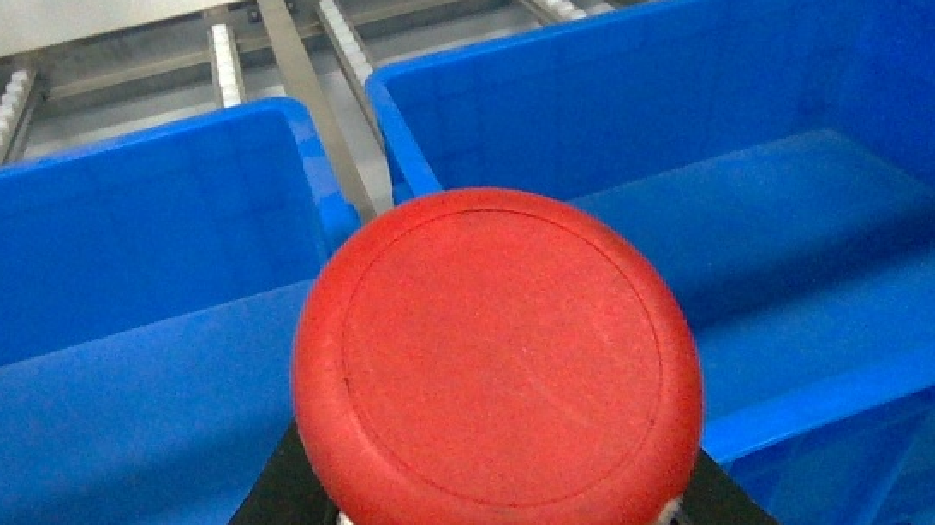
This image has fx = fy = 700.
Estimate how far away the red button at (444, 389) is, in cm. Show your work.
Physical span ≈ 3.8 cm
Edges: (293, 389), (702, 389)
Span in the image = 702 − 293 = 409 px
Depth = focal length × physical span / span in the image = 700 × 3.8 / 409 = 6.5 cm
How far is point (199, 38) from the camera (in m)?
1.041
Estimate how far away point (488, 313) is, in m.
0.064
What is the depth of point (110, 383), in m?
0.483
